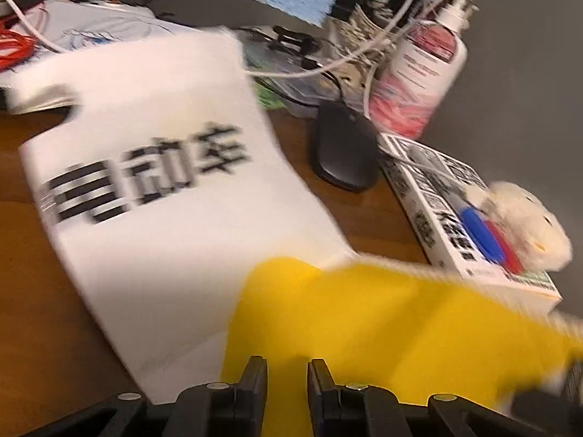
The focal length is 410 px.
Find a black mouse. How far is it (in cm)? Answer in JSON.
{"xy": [344, 145], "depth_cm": 31.2}
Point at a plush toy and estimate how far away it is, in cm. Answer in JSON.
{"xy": [534, 233], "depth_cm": 27.1}
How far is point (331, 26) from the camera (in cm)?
45.8
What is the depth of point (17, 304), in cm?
14.7
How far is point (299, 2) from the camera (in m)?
0.376
